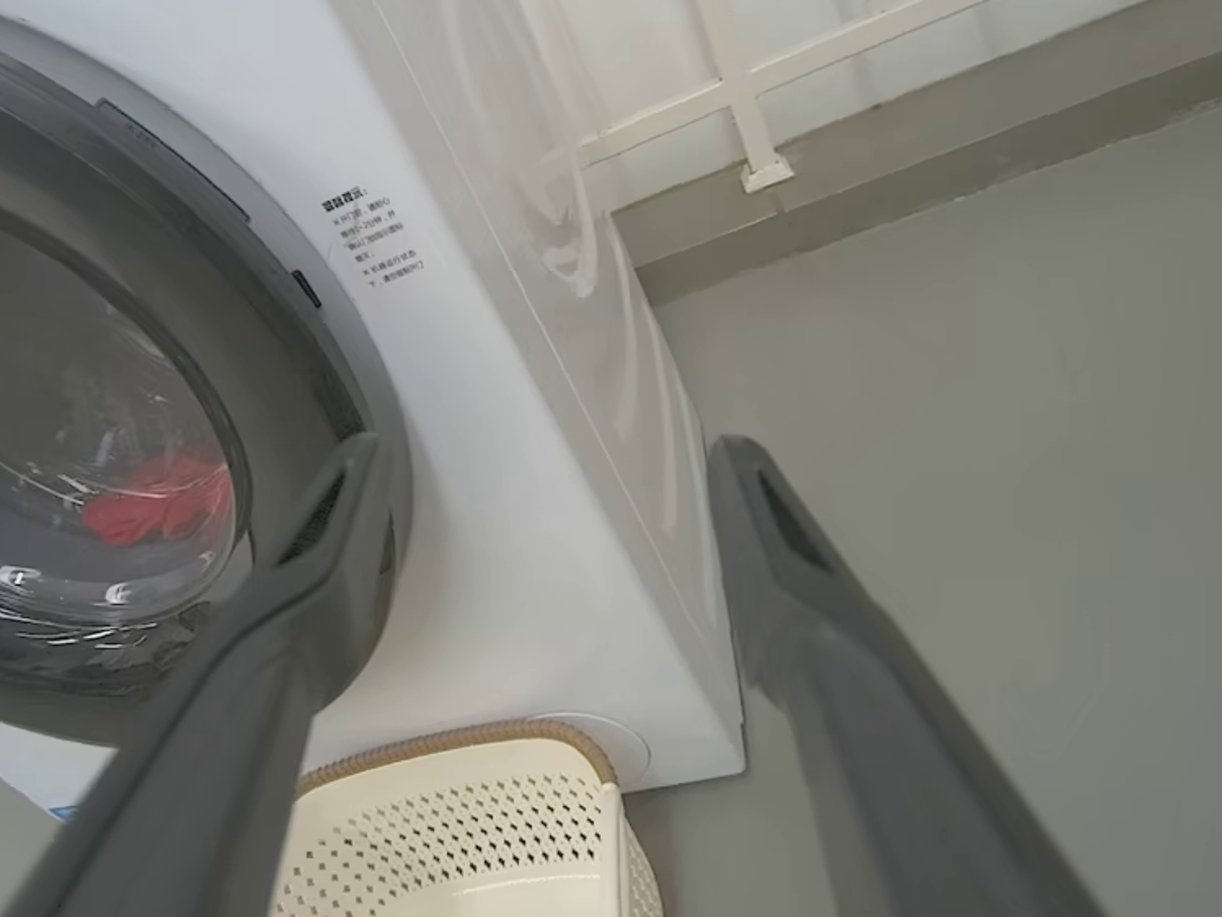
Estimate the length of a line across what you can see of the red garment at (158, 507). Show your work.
Physical size ≈ 5.7 cm
Opposite edges: (145, 465), (169, 539)
Size in the image = √((169 - 145)² + (539 - 465)²) = 78 px
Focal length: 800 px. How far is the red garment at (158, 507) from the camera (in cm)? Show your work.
Distance from the camera = focal length · physical size / size in the image = 800 · 5.7 / 78 = 58.5 cm
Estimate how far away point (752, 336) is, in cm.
109.2
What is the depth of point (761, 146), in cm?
124.5
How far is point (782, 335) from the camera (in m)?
1.06
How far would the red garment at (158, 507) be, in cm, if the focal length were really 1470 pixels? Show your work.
Distance from the camera = focal length · physical size / size in the image = 1470 · 5.7 / 78 = 107.4 cm
